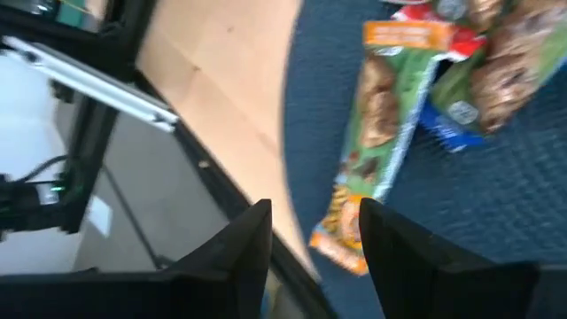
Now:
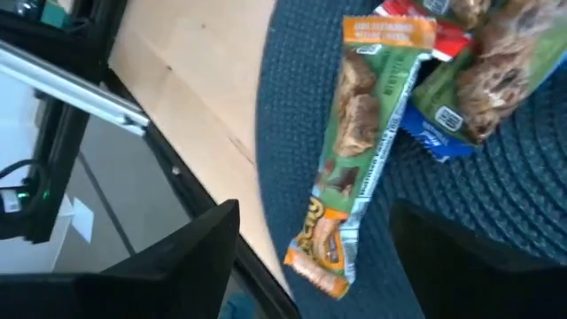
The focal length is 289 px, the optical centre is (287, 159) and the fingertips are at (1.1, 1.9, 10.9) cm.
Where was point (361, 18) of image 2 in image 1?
[382, 22]
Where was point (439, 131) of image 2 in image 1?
[454, 124]
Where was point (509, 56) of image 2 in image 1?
[517, 56]
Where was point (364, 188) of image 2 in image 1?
[385, 175]
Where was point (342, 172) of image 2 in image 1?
[366, 162]
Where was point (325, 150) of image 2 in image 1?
[348, 142]
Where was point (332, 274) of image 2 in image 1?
[356, 253]
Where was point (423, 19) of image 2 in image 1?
[439, 23]
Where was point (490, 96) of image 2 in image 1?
[500, 91]
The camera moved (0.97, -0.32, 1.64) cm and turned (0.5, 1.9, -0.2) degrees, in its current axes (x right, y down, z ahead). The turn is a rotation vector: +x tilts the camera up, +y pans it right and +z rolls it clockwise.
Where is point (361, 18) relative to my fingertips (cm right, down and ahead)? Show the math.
Same point in image 1: (382, 22)
Lens distortion: small
With the camera's turn undone = (382, 22) rotated by (-0.5, -1.9, 0.2) degrees = (372, 27)
Parallax in x = 372 - 361 = 11 px
Pixels from centre = 372 - 287 = 85 px
Depth = (focal length · move right - pixels from centre · move ahead) / parallax = (289 · 0.97 - 85 · 1.64) / 11 = (280.33 - 139.4) / 11 = 140.93 / 11 = 12.8 cm
Right of the camera = (x - centre x) · depth / focal length = (361 - 287) · 12.8 / 289 = 3.3 cm
Down from the camera = (y - centre y) · depth / focal length = (18 - 159) · 12.8 / 289 = -6.2 cm
From the fingertips = (right, down, depth) - fingertips = (3.3, -6.2, 12.8) - (1.1, 1.9, 10.9) = (2.2, -8.1, 1.9) cm
Would closing now pinch that exact spot? no
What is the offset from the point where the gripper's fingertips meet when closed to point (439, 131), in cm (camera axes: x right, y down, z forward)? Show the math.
Same point in image 1: (454, 124)
Lens distortion: small
With the camera's turn undone = (454, 124) rotated by (-0.5, -1.9, 0.2) degrees = (441, 128)
Parallax in y = 128 - 131 = -3 px, too small to triangulate
Depth by eye ≈ 11.6 cm
Right of the camera = (x - centre x) · depth / focal length = (439 - 287) · 11.6 / 289 = 6.1 cm
Down from the camera = (y - centre y) · depth / focal length = (131 - 159) · 11.6 / 289 = -1.1 cm
From the fingertips = (right, down, depth) - fingertips = (6.1, -1.1, 11.6) - (1.1, 1.9, 10.9) = (5.0, -3.0, 0.7) cm
Would closing now pinch that exact spot? no
